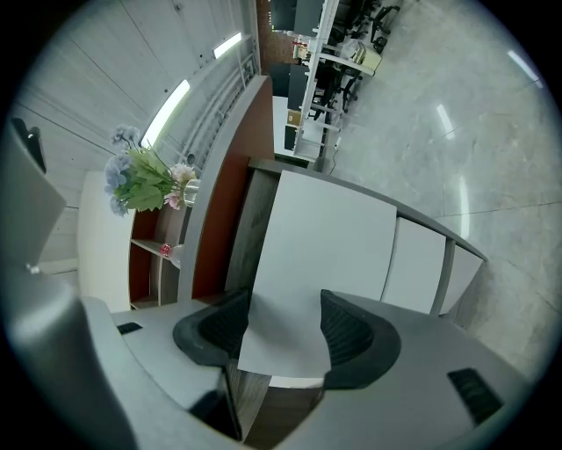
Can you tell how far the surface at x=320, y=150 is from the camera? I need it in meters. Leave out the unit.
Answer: 3.212
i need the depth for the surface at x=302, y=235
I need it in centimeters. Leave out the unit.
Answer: 10.2
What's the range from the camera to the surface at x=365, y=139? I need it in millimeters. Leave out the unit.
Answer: 1118
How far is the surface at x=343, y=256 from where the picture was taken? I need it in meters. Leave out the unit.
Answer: 0.100
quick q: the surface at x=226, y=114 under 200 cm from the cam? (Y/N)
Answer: N
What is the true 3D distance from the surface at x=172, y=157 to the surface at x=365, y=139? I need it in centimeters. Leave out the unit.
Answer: 306.1
